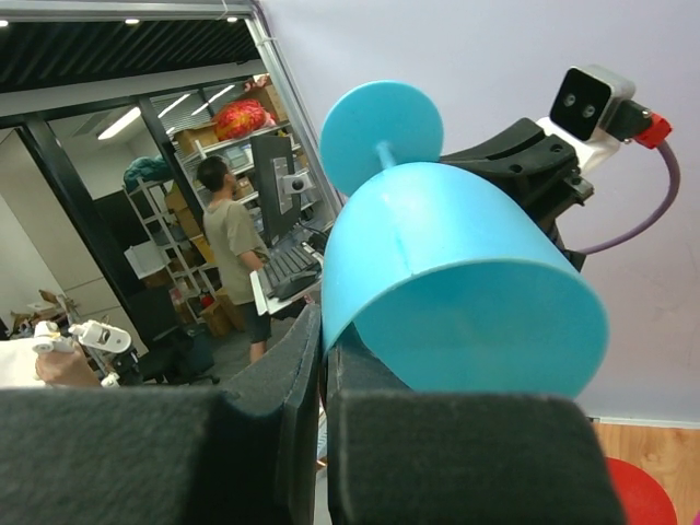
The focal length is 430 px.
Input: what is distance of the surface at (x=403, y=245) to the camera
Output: 11.8 cm
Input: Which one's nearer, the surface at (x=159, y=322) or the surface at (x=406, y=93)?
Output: The surface at (x=406, y=93)
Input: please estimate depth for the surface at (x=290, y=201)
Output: 94.6 cm
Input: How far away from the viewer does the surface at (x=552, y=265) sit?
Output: 11.3 cm
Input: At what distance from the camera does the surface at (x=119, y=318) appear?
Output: 391.0 cm
